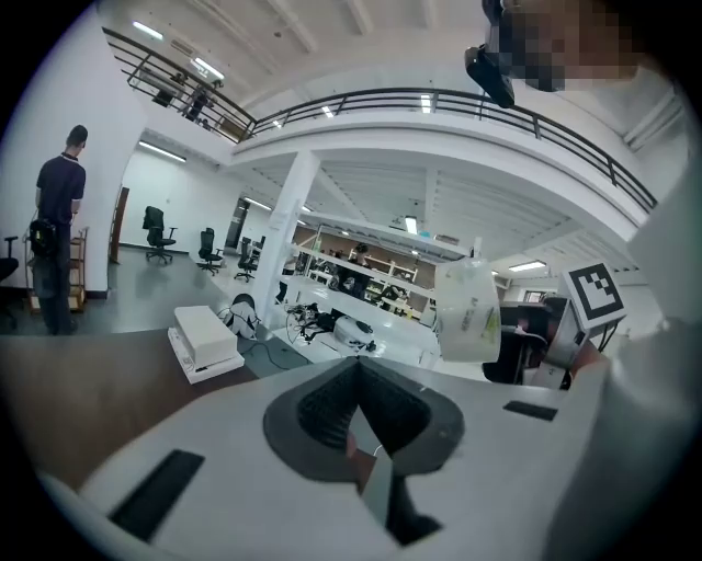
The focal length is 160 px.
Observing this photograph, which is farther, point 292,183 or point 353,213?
point 353,213

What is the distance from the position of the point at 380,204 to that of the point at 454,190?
1.826 metres

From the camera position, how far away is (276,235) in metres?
1.910

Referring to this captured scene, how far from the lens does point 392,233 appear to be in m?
1.465

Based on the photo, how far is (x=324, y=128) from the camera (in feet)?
5.371

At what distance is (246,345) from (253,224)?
5721mm

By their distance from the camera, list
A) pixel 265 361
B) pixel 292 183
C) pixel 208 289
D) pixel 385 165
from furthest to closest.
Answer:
pixel 208 289, pixel 385 165, pixel 292 183, pixel 265 361

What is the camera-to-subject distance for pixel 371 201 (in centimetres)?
358.0

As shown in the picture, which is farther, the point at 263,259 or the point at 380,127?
the point at 263,259

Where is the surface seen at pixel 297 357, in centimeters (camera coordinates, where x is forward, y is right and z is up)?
(166.3, -62.4, -91.1)

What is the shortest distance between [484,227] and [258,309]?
4043mm

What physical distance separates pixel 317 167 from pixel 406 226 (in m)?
2.161

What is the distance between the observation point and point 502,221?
2131 mm

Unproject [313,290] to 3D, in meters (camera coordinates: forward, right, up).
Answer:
(1.881, -0.479, -0.179)

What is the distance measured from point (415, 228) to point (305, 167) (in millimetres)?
2365

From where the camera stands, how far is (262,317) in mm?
1998

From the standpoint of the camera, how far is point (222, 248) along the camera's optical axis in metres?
4.227

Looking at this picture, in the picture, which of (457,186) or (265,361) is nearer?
(265,361)

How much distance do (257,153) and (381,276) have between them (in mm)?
3014

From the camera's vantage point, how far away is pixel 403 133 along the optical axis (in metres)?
1.338

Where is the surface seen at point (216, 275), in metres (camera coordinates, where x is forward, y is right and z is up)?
(3.746, -3.753, -0.001)

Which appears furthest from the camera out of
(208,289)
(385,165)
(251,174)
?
(251,174)

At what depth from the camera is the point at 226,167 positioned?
8.934 ft
